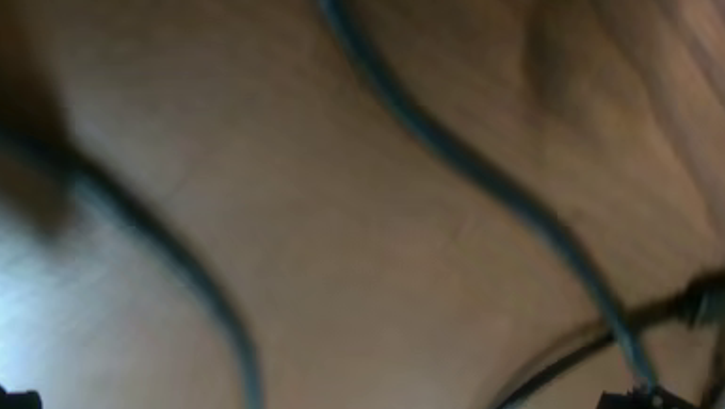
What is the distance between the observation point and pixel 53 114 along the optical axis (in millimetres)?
102

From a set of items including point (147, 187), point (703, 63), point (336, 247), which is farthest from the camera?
point (703, 63)

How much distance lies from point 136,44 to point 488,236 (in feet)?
0.32

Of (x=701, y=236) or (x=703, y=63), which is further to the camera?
(x=701, y=236)

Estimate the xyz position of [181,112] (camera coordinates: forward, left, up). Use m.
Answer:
(0.111, 0.034, 0.017)

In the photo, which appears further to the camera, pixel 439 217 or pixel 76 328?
pixel 439 217

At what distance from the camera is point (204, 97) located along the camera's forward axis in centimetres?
11.1

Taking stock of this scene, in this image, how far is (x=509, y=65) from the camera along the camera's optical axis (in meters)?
0.14

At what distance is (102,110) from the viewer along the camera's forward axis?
105 mm

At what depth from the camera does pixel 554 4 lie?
13.5cm

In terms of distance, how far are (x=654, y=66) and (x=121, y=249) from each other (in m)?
0.13

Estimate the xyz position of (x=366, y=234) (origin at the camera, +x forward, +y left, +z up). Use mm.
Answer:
(141, 0, -7)

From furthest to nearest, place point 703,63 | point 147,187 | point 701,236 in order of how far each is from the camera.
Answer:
point 701,236 → point 703,63 → point 147,187

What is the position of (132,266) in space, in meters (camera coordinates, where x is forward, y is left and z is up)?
(0.120, 0.046, -0.012)

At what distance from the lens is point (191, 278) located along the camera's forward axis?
0.13 meters

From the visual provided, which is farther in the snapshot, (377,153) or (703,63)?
(703,63)

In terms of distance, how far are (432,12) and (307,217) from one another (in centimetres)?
4.9

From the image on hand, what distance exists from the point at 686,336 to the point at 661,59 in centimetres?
10.9

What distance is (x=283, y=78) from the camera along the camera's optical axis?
116 mm

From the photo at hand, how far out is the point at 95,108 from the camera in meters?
0.10

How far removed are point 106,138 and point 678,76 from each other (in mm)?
139

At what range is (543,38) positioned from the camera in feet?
0.45

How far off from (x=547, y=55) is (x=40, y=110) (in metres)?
0.10
